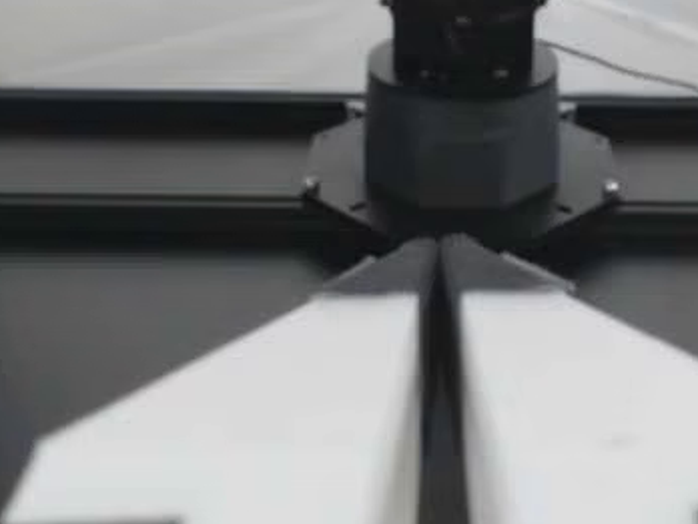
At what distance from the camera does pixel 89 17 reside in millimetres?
1055

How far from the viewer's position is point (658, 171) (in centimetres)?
85.7

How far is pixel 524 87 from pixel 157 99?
0.320 meters

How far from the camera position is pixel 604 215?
77.5 cm

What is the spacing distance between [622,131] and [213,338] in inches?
14.61

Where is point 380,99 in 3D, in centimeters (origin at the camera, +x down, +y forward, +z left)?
(-9.7, 76.5, -1.9)

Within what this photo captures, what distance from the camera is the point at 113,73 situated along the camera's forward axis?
108.1cm

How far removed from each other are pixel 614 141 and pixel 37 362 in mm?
435

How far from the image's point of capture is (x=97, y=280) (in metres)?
0.762

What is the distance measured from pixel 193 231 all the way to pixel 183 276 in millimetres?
52

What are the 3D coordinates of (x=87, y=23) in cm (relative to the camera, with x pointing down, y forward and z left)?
(-19.5, 105.8, 21.3)

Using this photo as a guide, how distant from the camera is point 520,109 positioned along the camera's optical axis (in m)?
0.741

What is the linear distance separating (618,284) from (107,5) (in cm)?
52.4

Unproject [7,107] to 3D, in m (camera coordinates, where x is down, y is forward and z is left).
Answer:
(-0.114, 0.963, 0.251)

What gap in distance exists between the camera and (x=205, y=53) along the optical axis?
1088 mm

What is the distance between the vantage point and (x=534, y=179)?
76.8 centimetres

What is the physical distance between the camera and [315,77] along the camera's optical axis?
1106 mm

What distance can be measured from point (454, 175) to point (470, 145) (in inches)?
0.84
